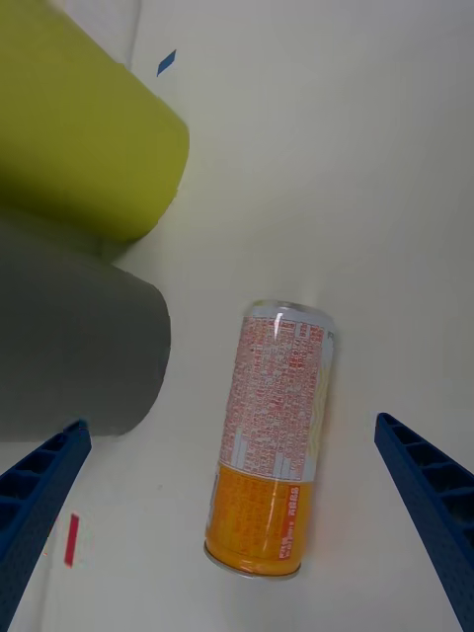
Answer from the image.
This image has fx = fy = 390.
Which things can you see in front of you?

A can, a yellow-green object, a dark grey object, bits of tape and two gripper fingers

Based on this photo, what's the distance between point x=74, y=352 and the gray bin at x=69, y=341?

0.009 m

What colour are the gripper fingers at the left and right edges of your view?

Dark blue

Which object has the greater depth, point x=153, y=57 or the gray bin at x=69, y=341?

point x=153, y=57

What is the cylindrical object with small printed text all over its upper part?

A drink can

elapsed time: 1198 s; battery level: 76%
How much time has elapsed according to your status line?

The elapsed time is 1198 s.

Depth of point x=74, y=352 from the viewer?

0.280 m

